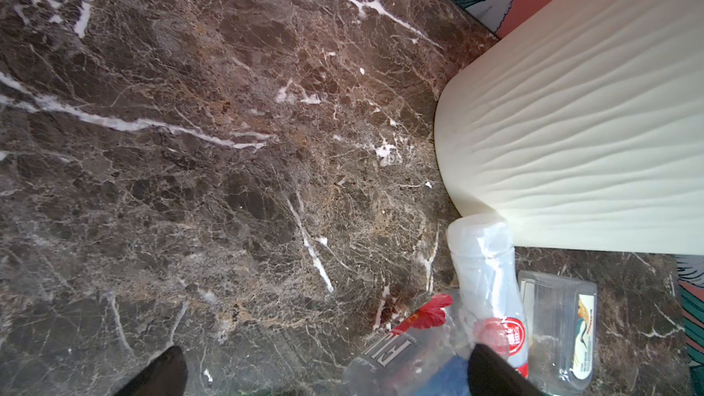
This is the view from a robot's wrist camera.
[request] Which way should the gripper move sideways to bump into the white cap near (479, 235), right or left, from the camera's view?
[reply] Right.
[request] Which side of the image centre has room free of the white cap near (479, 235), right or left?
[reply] Left.
